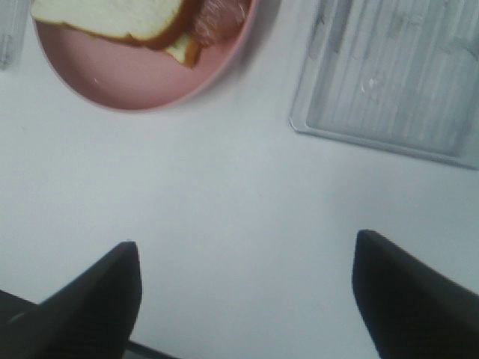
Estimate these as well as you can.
Q1. how much further forward from the gripper tips to the pink plate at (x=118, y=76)
Measure in m. Answer in JSON.
A1. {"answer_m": 0.248}

Q2. If I want the fingers aimed exactly at the bread slice at (x=185, y=48), how do I shift them without going forward? Measure in m. Answer in JSON. Use signs: + is right and down.
A2. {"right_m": -0.039, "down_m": -0.053}

Q3. Relative to my fingertips, how far to the side is the pink plate? Measure in m. Answer in JSON. Positive means right.
A3. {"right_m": -0.104}

Q4. wrist cam: the pink plate above or below the jaws' center line, how far
Measure in m. Answer in JSON. Positive means down.
A4. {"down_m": -0.027}

Q5. find the forward offset of the bread slice at (x=185, y=48) from the fingertips along the gripper's pointing direction
Measure in m. Answer in JSON.
A5. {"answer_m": 0.213}

